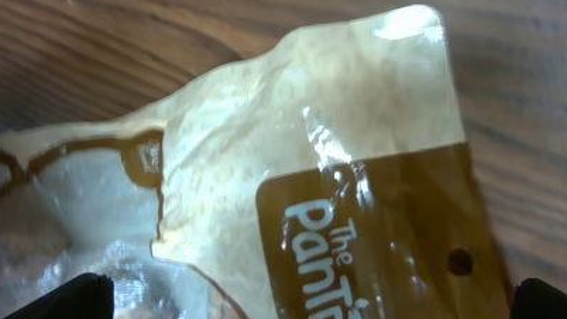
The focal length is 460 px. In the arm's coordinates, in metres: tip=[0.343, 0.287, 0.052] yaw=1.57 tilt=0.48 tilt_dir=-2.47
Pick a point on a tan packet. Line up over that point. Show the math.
Tan packet: pixel (339, 239)
Going straight down, the gripper lands at: (361, 238)
Error right in the picture ≈ -0.007 m
Error up in the picture ≈ -0.001 m
Picture right, in the arm's axes = (cos(yaw), sin(yaw)) = (cos(1.57), sin(1.57)) = (0.001, 1.000)
Picture up, in the arm's axes = (-sin(yaw), cos(yaw)) = (-1.000, 0.001)
Move = error right * picture right + error up * picture up = -0.007 * (0.001, 1.000) + (-0.001) * (-1.000, 0.001) = (0.001, -0.007) m
New position = tip + move = (0.343, 0.287) + (0.001, -0.007) = (0.344, 0.280) m
Length of the move = sqrt(0.001^2 + (-0.007)^2) = 0.007 m
Lined up before the move (within 0.02 m)? 0.007 < 0.02, so yes
